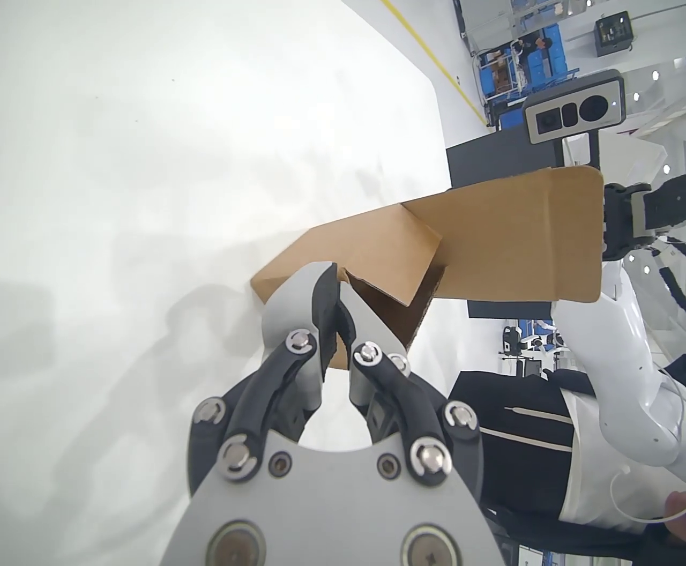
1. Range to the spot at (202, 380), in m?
Approximately 0.146 m.
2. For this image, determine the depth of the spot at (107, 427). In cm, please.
Around 11.1 cm.
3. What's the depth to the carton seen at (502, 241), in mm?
Roughly 146 mm.
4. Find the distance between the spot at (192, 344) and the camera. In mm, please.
I'd say 143 mm.
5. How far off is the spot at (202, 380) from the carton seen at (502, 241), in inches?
About 7.6 in apart.
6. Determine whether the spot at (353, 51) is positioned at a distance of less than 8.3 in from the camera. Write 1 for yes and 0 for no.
0
